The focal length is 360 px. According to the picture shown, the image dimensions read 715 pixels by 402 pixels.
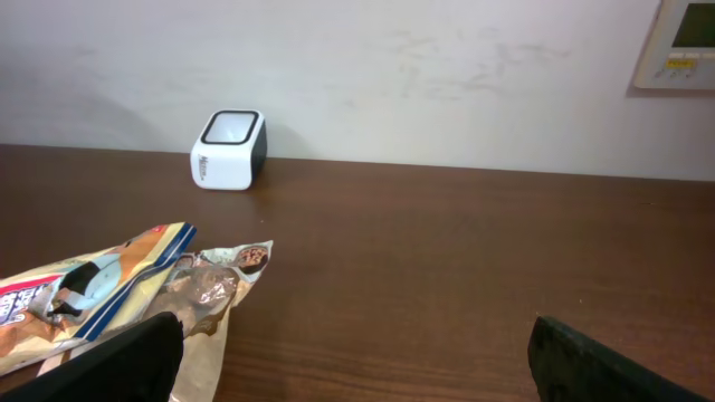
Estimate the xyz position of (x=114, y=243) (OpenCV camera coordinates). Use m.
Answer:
(-0.281, 0.052, 0.421)

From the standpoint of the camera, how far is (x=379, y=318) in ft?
1.057

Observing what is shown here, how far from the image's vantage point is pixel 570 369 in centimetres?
7.7

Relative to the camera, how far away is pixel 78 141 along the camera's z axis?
700mm

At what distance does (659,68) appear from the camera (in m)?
0.503

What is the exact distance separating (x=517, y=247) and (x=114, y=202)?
1.761 feet

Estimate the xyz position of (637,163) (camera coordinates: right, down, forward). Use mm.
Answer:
(457, -59, 580)

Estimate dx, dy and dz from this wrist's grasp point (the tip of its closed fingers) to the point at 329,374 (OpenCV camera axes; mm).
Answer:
(-19, 97, 178)

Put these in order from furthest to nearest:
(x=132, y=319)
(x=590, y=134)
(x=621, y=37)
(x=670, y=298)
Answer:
(x=590, y=134) > (x=621, y=37) > (x=670, y=298) > (x=132, y=319)

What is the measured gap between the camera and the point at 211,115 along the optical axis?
25.09 inches

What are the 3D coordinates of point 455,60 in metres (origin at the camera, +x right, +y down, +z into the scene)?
(0.151, -0.208, 0.541)

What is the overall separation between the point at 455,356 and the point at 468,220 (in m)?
0.218

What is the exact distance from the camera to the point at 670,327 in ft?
1.027

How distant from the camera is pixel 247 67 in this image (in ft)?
1.926

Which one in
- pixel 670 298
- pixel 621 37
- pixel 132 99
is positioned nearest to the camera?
pixel 670 298

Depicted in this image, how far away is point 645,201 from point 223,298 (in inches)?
22.55

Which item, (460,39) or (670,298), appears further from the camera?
(460,39)

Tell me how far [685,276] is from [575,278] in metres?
0.117

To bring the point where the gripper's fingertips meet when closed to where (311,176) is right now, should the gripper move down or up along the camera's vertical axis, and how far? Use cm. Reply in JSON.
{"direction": "up", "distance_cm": 7.1}

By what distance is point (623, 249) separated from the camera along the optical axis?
0.414m

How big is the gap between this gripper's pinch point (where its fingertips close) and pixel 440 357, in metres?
0.222

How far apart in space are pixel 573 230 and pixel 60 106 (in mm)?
874

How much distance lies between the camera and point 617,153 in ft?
1.891

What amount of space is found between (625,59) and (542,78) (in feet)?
0.359

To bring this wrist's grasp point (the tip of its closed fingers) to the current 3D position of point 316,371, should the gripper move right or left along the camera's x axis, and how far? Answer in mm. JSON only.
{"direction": "left", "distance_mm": 28}

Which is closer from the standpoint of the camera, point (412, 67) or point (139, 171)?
point (412, 67)

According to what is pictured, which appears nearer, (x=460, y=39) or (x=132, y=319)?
(x=132, y=319)
